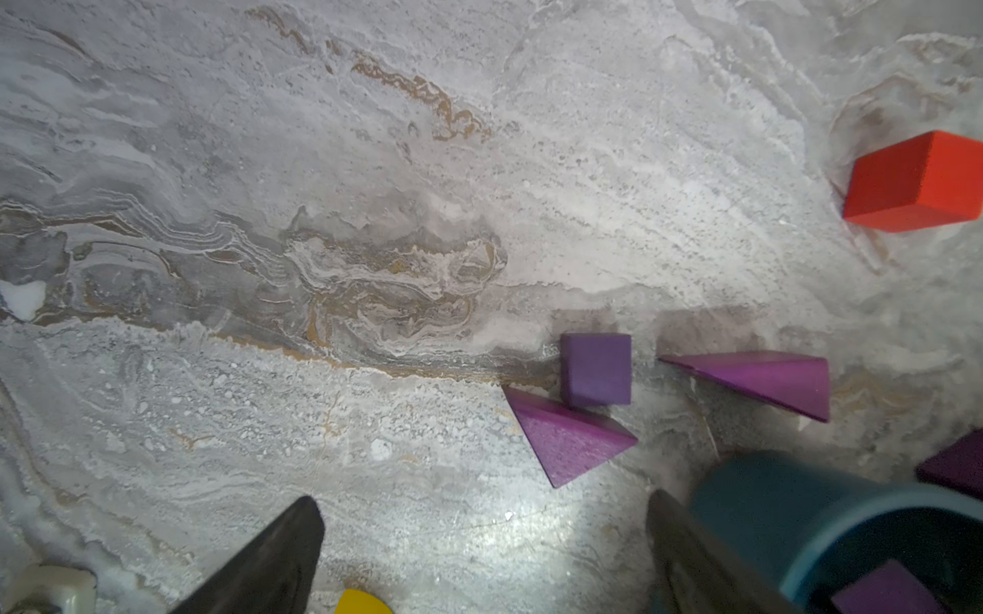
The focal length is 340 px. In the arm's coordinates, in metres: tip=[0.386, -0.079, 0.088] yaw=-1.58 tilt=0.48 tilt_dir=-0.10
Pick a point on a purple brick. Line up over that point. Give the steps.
Purple brick: pixel (575, 440)
Going straight down, the gripper lands at: (476, 426)
Error right in the image ≈ 0.039 m
Error up in the image ≈ 0.002 m
Image right, in the arm's axes = (cos(yaw), sin(yaw)) = (cos(-1.58), sin(-1.58)) = (-0.009, -1.000)
Image up, in the arm's axes = (-sin(yaw), cos(yaw)) = (1.000, -0.009)
Move = error right × image right + error up × image up = 0.039 × (-0.009, -1.000) + 0.002 × (1.000, -0.009) = (0.002, -0.039) m
New position = tip + move = (0.386, -0.079) + (0.002, -0.039) = (0.388, -0.118) m
Distance to move = √(0.002² + (-0.039)²) = 0.039 m
Lined up before the move (within 0.02 m)? 0.039 ≥ 0.02, so no
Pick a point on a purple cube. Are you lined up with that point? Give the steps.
Purple cube: pixel (595, 354)
Going straight down, the gripper lands at: (476, 426)
Error right in the image ≈ 0.053 m
Error up in the image ≈ 0.033 m
Image right, in the arm's axes = (cos(yaw), sin(yaw)) = (cos(-1.58), sin(-1.58)) = (-0.009, -1.000)
Image up, in the arm's axes = (-sin(yaw), cos(yaw)) = (1.000, -0.009)
Move = error right × image right + error up × image up = 0.053 × (-0.009, -1.000) + 0.033 × (1.000, -0.009) = (0.033, -0.053) m
New position = tip + move = (0.386, -0.079) + (0.033, -0.053) = (0.419, -0.132) m
Distance to move = √(0.033² + (-0.053)²) = 0.062 m
Lined up (within 0.02 m)? 0.062 ≥ 0.02, so no
